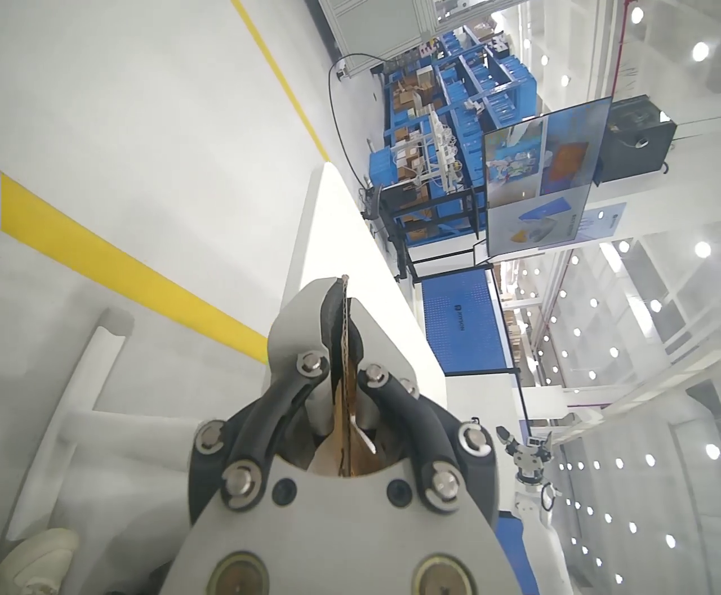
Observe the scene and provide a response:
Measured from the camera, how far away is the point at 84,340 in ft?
1.744

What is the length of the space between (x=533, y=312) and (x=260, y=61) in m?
6.368

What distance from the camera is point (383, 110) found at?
4.455 meters

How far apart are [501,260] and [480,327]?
3.236ft

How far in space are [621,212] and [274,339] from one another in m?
4.318

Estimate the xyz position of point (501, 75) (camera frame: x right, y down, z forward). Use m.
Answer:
(2.268, -3.293, 3.664)

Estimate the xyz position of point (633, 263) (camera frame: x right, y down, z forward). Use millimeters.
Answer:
(4558, -620, 3934)

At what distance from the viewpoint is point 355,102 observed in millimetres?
2910

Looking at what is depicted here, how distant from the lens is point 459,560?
0.152ft

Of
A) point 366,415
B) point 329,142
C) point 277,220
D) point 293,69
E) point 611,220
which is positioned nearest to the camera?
point 366,415

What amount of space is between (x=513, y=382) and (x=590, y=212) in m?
2.133

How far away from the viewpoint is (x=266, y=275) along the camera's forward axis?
1.133 meters

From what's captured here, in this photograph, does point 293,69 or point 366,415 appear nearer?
point 366,415

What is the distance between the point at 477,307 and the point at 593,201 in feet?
5.705

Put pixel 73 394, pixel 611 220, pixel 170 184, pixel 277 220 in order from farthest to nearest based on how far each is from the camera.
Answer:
pixel 611 220, pixel 277 220, pixel 170 184, pixel 73 394

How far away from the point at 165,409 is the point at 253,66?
1562mm

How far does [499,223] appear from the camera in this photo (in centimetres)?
252.5

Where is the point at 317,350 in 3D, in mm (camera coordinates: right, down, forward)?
(-10, 17, 98)

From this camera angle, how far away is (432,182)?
2.821 metres

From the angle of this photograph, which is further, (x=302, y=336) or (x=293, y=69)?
(x=293, y=69)

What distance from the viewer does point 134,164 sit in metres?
0.689

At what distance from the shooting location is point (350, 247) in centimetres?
30.9

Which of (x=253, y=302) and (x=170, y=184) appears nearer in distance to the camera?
(x=170, y=184)
